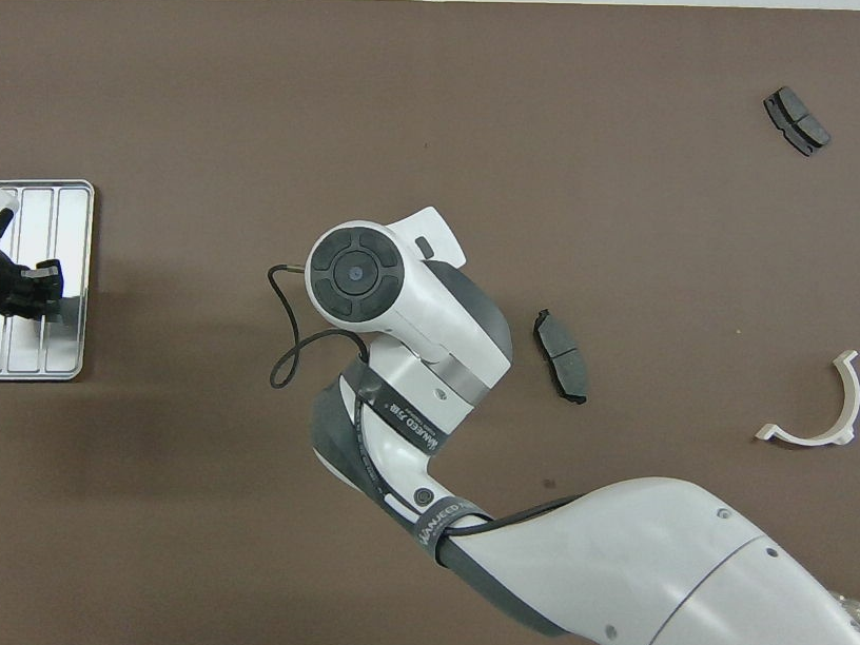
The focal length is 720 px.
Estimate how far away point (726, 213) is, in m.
0.895
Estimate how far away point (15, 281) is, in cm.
73.1
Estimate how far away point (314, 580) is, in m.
0.831
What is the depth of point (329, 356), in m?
0.863
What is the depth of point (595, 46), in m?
0.926
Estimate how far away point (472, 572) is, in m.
0.470
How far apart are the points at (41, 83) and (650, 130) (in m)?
0.770
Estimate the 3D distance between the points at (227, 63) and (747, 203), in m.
0.677
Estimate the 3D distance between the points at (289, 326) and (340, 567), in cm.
28.5
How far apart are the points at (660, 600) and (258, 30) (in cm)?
80.2
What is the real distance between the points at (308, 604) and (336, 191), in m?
0.487
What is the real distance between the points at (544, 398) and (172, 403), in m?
0.442
